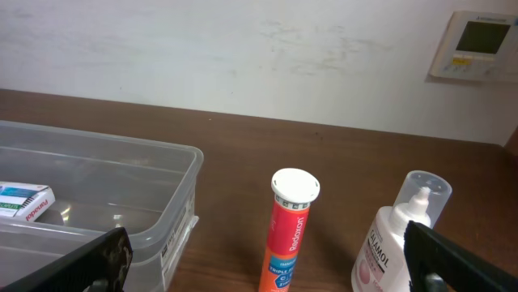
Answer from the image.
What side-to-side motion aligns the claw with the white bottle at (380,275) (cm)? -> Right by 10.3 centimetres
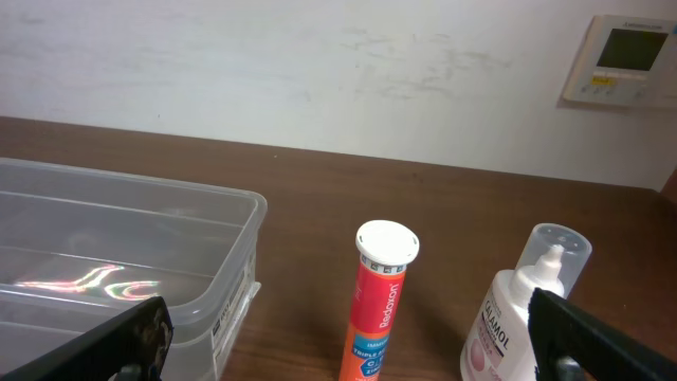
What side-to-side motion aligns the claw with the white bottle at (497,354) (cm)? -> Right by 10.4 centimetres
